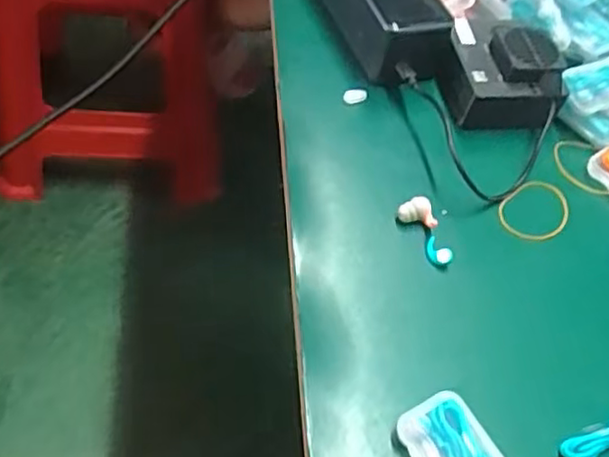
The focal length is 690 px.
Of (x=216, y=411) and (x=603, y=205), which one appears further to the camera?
(x=216, y=411)

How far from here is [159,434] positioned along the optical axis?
102.0 cm

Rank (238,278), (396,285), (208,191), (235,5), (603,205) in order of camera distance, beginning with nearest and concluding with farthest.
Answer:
(396,285)
(603,205)
(235,5)
(238,278)
(208,191)

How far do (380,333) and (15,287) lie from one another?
0.936 metres

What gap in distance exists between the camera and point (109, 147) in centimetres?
116.5

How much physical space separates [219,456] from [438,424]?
752mm

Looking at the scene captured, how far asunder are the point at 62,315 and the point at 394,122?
83.0cm

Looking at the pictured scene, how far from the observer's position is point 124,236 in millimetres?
1204

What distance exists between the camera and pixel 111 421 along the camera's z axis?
1.031m

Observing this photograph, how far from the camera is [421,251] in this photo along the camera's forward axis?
15.42 inches

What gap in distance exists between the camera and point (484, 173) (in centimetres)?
42.6

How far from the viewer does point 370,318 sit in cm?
36.1

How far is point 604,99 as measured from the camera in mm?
451

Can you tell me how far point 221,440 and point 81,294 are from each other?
337mm

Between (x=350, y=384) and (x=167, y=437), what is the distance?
29.56 inches

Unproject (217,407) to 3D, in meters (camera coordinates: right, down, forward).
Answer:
(-0.128, 0.266, 1.030)

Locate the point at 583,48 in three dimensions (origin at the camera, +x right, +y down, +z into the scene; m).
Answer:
(0.202, -0.131, 0.487)

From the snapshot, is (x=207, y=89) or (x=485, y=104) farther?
(x=207, y=89)

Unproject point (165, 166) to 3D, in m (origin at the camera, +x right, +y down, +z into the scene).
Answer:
(-0.243, -0.109, 1.211)

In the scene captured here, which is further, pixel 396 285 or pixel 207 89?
pixel 207 89

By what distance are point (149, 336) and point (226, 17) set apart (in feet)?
1.652

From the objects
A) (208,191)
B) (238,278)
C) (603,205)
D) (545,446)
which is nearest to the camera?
(545,446)

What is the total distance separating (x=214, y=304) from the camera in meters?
1.089
